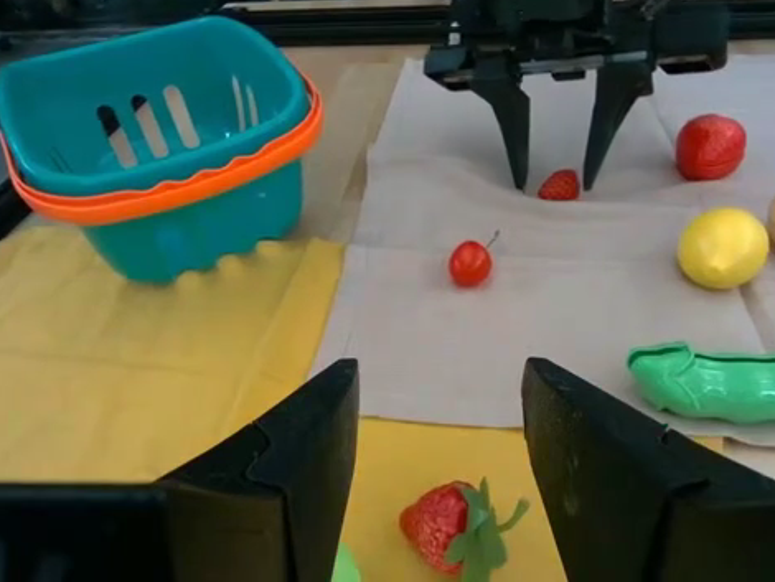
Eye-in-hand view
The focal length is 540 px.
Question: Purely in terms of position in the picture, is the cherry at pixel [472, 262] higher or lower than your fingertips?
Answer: higher

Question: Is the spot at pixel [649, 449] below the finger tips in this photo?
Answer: yes

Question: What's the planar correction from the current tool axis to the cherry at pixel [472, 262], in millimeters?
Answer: 32 right, 33 down

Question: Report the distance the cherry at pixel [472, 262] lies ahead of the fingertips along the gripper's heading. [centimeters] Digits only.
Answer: 19.2

